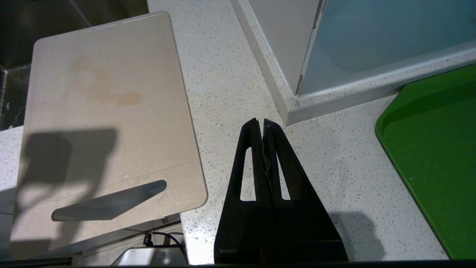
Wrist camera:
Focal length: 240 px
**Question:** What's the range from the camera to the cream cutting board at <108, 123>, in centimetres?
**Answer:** 39.1

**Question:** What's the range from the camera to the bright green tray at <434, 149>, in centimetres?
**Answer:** 34.3

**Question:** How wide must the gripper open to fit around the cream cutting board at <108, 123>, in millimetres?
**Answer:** 274

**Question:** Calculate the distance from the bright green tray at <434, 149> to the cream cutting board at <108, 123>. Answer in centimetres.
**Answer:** 50.1

